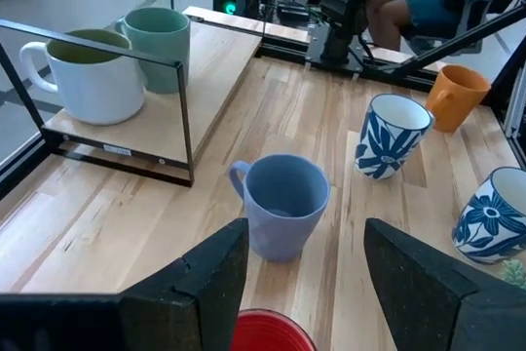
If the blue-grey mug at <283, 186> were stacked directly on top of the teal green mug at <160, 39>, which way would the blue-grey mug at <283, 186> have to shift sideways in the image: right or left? left
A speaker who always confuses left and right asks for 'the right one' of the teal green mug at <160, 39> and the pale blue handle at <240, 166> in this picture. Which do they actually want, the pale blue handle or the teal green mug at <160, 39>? the teal green mug
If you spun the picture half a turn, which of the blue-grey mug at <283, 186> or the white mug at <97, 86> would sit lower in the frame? the white mug
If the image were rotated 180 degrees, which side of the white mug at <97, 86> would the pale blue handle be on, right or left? left
